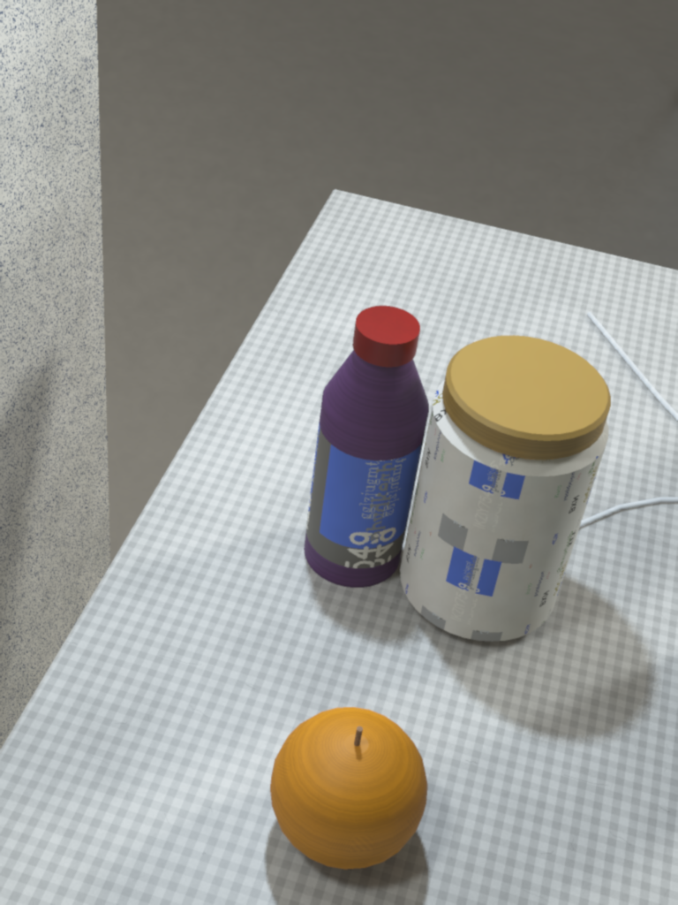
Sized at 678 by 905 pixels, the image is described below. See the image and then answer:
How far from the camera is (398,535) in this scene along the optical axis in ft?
2.11

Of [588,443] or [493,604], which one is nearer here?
[588,443]

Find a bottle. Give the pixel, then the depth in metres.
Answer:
(367, 453), 0.593 metres

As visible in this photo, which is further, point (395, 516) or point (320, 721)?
point (395, 516)

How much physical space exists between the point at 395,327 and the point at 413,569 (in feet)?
0.42

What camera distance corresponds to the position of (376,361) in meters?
0.57

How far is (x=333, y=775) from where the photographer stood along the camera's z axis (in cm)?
50.0

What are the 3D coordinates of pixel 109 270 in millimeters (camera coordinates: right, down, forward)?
(-431, -341, 2361)

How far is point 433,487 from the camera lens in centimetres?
59.0

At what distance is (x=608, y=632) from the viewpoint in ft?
2.13

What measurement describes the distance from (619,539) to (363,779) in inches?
10.38

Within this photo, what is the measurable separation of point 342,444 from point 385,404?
3.1 cm

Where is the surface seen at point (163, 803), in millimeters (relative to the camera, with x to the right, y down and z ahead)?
(-76, 153, 548)

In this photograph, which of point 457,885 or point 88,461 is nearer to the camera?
point 457,885

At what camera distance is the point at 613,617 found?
658 mm

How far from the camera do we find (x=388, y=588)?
2.155 ft

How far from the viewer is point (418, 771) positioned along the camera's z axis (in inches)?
20.27

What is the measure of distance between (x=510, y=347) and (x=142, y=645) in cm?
22.8
